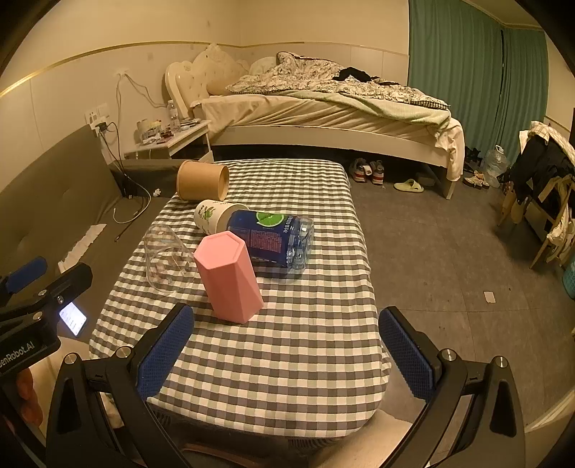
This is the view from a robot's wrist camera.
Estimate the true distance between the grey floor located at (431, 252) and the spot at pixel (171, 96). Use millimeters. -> ~1910 millimetres
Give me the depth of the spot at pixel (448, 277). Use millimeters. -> ~869 millimetres
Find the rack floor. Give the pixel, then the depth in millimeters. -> I can't find the rack floor in this picture.
